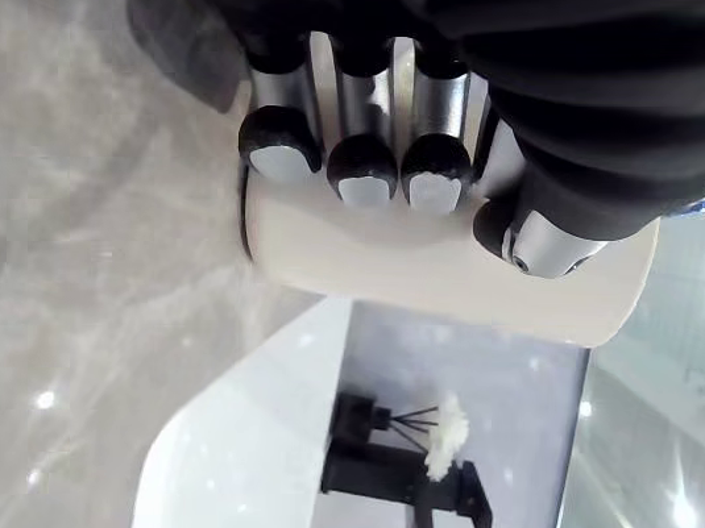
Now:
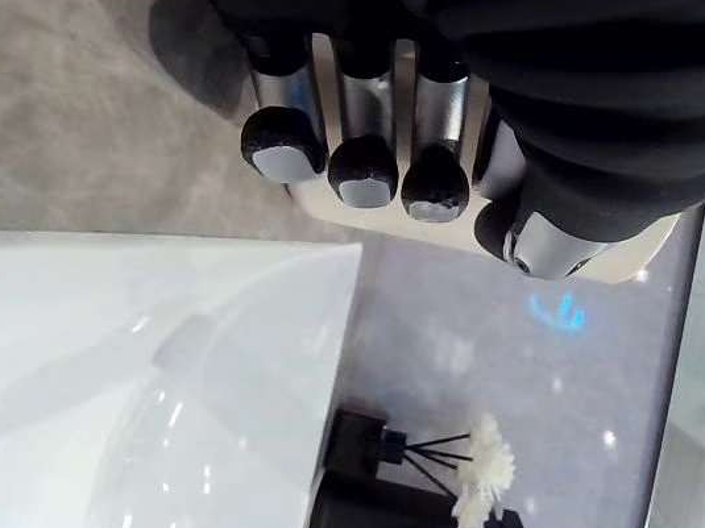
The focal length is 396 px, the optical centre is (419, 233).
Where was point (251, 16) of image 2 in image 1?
on the gripper
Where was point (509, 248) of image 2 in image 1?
on the gripper
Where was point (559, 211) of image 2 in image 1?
on the gripper
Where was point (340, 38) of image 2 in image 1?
on the gripper
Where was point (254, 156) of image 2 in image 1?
on the gripper
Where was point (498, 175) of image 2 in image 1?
on the gripper
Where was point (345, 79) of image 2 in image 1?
on the gripper
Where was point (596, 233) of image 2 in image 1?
on the gripper
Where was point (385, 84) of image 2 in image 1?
on the gripper
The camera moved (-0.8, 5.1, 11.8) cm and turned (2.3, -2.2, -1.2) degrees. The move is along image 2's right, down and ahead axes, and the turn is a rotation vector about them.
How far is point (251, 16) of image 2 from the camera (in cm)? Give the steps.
Same point in image 1: it moves with the camera, so can't triangulate
Estimated depth ≈ 8.3 cm
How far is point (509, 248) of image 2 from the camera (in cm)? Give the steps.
Same point in image 1: it moves with the camera, so can't triangulate
Estimated depth ≈ 10.6 cm
